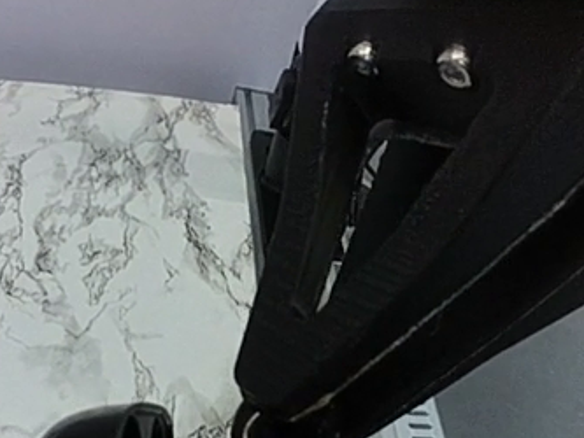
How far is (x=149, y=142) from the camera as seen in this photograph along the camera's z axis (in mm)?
574

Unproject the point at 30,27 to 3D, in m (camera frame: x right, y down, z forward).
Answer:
(-0.303, -0.237, 0.637)

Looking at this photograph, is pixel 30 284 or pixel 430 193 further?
pixel 30 284

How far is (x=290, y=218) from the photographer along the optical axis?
0.106 meters

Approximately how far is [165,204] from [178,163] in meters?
0.068

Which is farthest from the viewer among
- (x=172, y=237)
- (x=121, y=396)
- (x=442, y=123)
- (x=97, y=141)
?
(x=97, y=141)

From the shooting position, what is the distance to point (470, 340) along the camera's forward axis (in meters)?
0.098

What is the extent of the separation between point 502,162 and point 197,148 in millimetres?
526

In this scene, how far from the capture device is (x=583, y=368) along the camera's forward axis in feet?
1.595

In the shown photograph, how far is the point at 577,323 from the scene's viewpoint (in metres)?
0.537

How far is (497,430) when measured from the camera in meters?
0.403

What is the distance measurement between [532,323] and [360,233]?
41 millimetres

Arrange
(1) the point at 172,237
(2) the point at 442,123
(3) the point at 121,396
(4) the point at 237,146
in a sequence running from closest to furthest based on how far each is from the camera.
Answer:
1. (2) the point at 442,123
2. (3) the point at 121,396
3. (1) the point at 172,237
4. (4) the point at 237,146

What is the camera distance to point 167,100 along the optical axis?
0.654 metres

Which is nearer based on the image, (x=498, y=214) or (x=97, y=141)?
(x=498, y=214)

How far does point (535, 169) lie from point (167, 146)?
524 millimetres

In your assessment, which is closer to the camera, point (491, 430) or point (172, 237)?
point (491, 430)

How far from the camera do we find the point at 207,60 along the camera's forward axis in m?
0.698

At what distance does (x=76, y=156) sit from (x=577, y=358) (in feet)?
1.639

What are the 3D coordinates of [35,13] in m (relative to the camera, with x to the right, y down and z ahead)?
(-0.293, -0.251, 0.628)

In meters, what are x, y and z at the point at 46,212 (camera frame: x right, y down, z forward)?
(-0.198, -0.009, 0.452)

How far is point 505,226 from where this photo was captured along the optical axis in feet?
0.271
